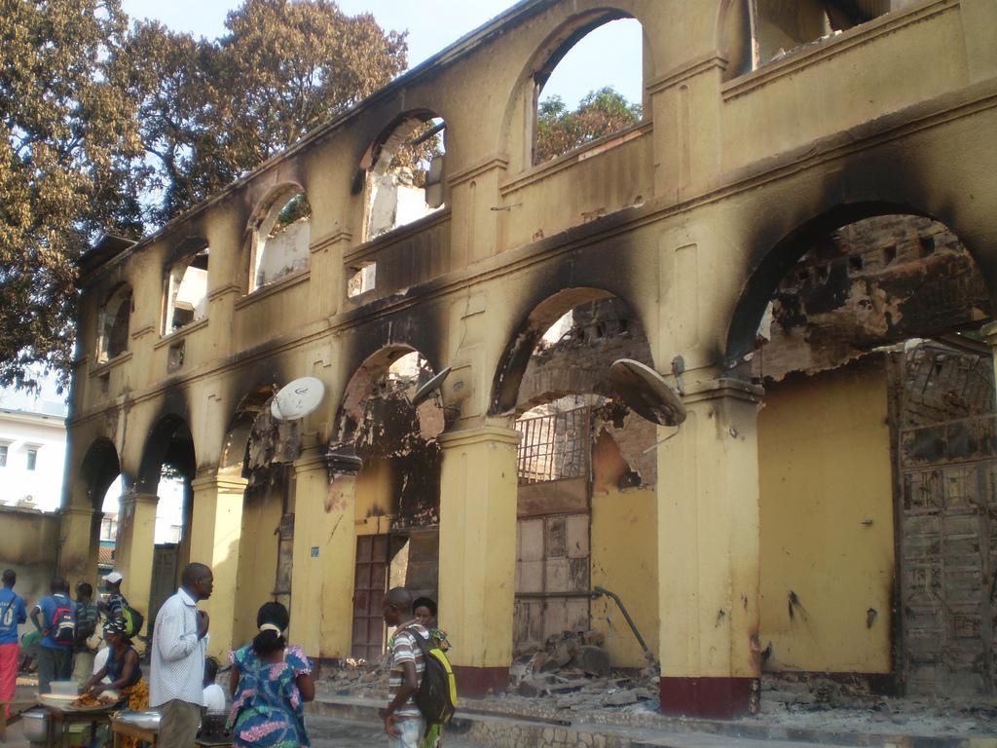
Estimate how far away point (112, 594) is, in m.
9.23
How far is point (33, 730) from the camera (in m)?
7.55
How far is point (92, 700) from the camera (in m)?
7.47
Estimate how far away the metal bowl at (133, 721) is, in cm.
651.6
